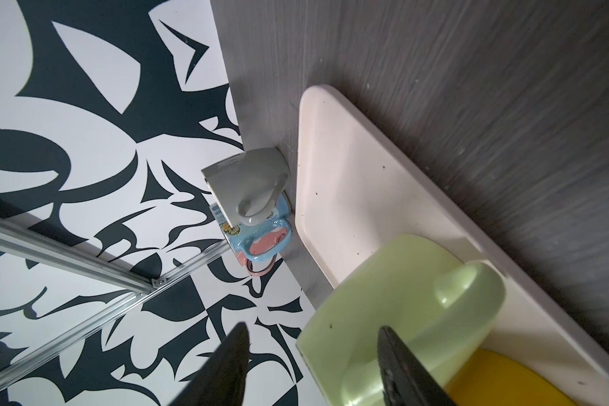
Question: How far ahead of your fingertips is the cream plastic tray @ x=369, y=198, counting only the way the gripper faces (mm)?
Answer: 109 mm

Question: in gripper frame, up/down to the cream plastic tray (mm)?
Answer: Up by 10 mm

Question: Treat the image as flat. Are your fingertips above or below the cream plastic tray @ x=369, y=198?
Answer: Below

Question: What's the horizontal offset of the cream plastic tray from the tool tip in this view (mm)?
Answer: Right by 43 mm

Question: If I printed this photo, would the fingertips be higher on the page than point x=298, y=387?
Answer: Yes

